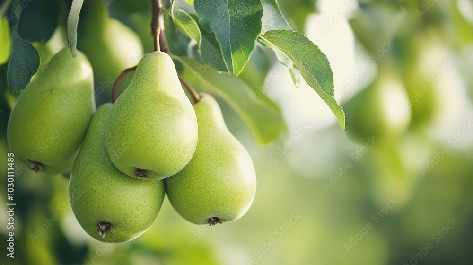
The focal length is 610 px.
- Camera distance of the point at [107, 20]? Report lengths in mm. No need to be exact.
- 520 millimeters.
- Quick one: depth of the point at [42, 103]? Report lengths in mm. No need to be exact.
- 416 millimeters.
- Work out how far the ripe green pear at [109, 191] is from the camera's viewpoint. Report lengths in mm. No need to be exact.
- 378 millimeters.
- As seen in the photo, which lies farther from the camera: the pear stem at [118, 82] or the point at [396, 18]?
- The point at [396, 18].
